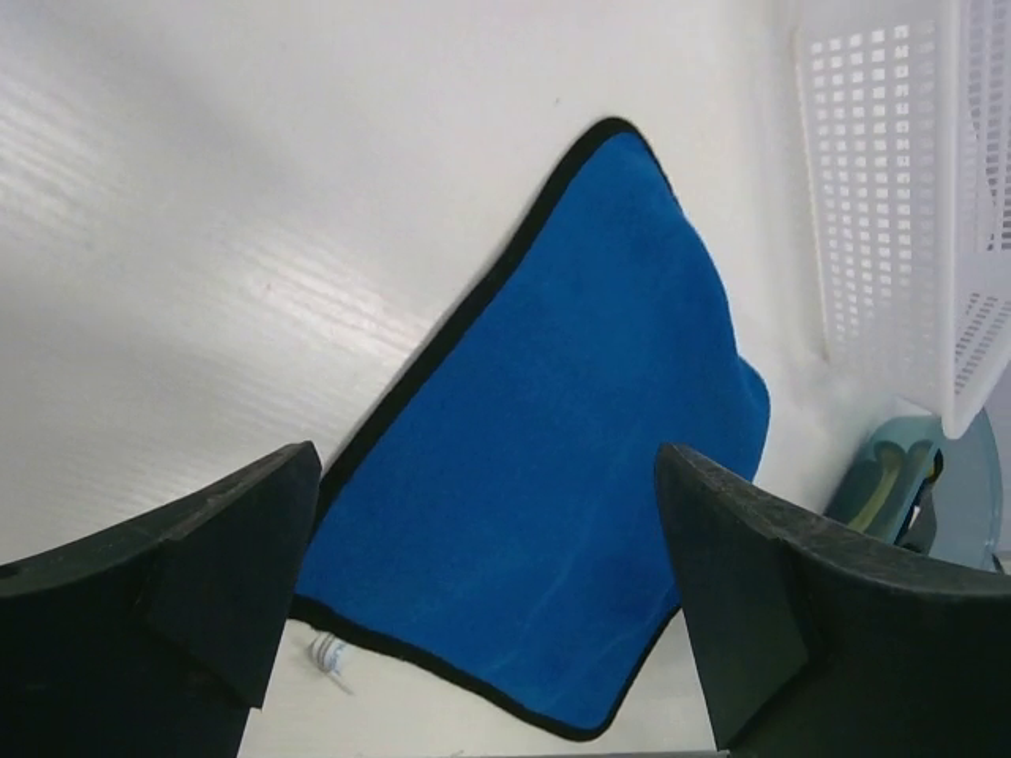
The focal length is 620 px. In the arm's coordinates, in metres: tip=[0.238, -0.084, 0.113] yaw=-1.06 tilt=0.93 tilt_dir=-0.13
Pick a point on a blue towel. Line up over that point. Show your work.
Blue towel: pixel (490, 551)
Going straight down, the gripper lands at: (316, 389)
Gap right in the picture: about 0.083 m
Gap up in the picture: about -0.093 m
Picture right, in the arm's axes = (cos(yaw), sin(yaw)) = (cos(-1.06), sin(-1.06)) = (0.489, -0.872)
Picture up, in the arm's axes = (-sin(yaw), cos(yaw)) = (0.872, 0.489)
Move = gap right * picture right + gap up * picture up = 0.083 * (0.489, -0.872) + (-0.093) * (0.872, 0.489) = (-0.041, -0.118) m
New position = tip + move = (0.238, -0.084) + (-0.041, -0.118) = (0.197, -0.202) m
Distance to move = sqrt((-0.041)^2 + (-0.118)^2) = 0.125 m
Lined up before the move (within 0.02 m)? 0.125 >= 0.02, so no
